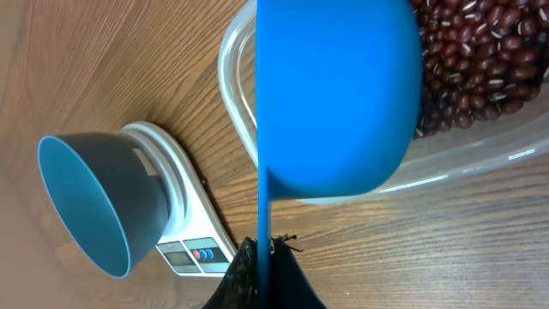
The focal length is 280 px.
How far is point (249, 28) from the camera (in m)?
0.148
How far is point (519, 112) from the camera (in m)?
0.113
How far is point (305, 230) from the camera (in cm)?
26.7
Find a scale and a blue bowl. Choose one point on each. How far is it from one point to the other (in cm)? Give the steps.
Scale: at (195, 247), depth ≈ 35.0 cm
Blue bowl: at (107, 196), depth ≈ 23.7 cm
Gap across the image ≈ 9.3 cm
Depth gap = 35.0 - 23.7 = 11.3 cm
Straight-line distance = √(gap across the image² + depth gap²) = √(9.3² + 11.3²) = 14.6 cm
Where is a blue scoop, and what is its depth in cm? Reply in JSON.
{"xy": [338, 51], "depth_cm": 8.5}
